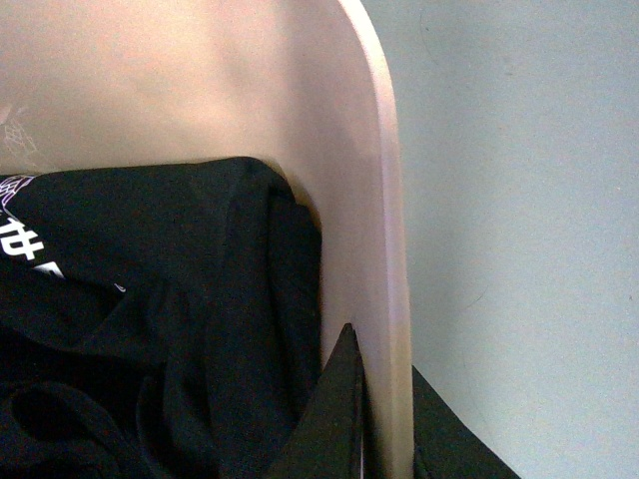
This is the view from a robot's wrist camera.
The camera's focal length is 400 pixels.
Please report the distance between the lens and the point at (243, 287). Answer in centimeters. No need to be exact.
17 centimeters.
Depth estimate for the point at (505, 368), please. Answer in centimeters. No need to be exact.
31 centimeters.
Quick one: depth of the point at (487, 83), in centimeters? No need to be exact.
34 centimeters.
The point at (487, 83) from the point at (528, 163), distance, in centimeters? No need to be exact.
8 centimeters.
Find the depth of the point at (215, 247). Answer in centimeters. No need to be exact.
20 centimeters.
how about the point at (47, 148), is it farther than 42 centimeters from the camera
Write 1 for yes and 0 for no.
0
